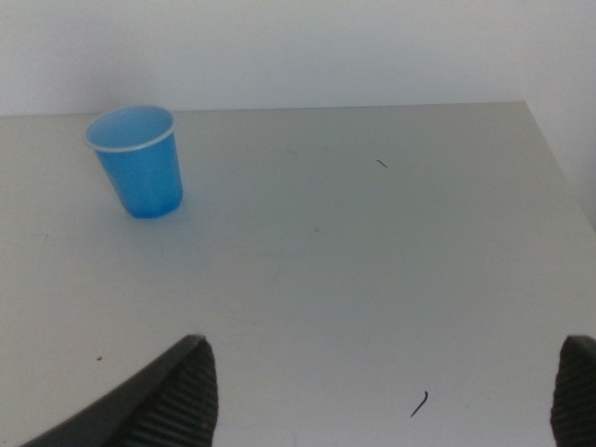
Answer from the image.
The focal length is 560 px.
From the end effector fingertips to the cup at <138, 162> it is 0.382m.
